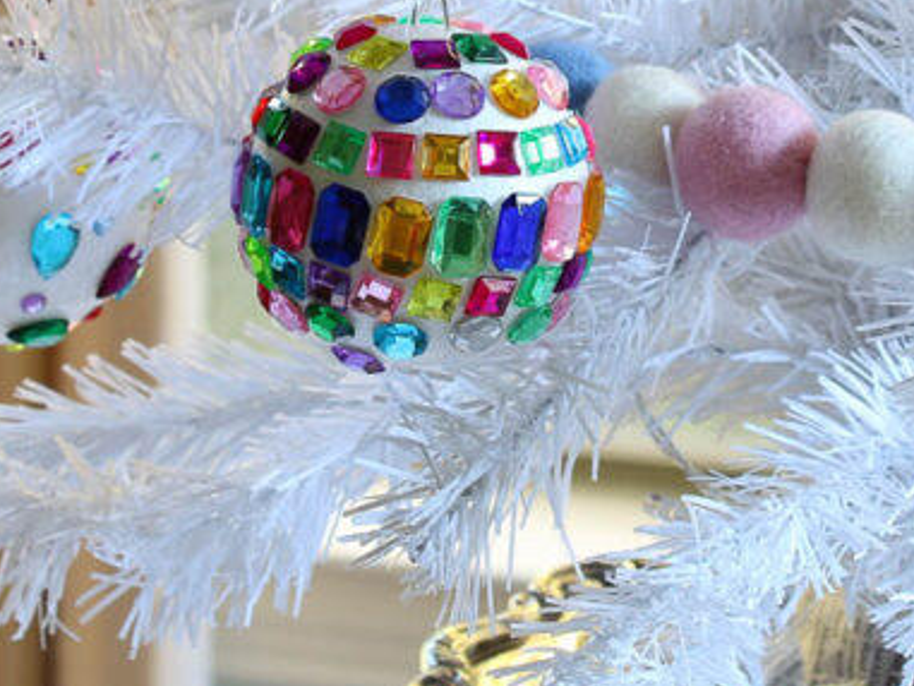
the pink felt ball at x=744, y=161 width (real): 1.0 in
